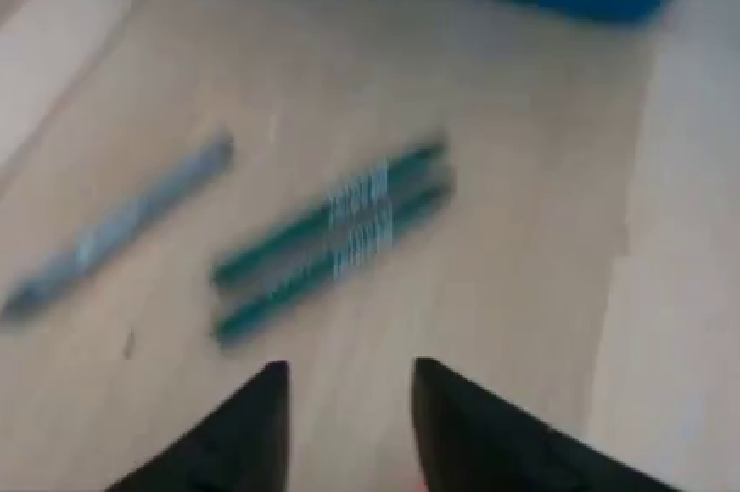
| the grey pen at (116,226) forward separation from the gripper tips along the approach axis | 6.9 cm |
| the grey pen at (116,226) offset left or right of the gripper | left: 6.6 cm |
